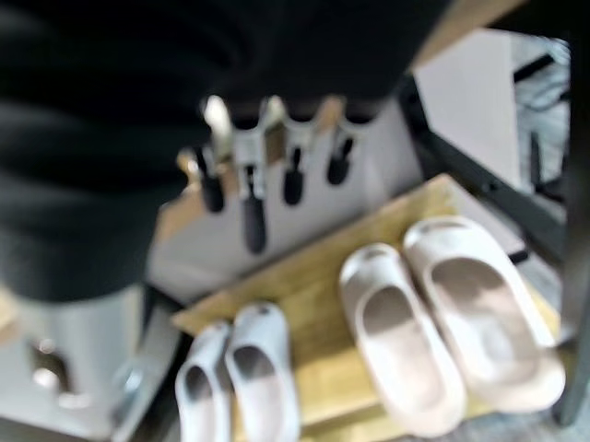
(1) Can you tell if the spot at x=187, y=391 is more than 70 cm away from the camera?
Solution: No.
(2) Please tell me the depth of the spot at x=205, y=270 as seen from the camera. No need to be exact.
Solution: 55 cm.
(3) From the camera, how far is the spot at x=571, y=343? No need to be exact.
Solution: 23 cm.
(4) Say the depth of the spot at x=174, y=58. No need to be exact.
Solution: 5 cm.
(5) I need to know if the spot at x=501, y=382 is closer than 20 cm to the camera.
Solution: No.
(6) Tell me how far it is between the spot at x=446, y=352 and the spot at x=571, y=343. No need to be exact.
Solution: 10 cm.
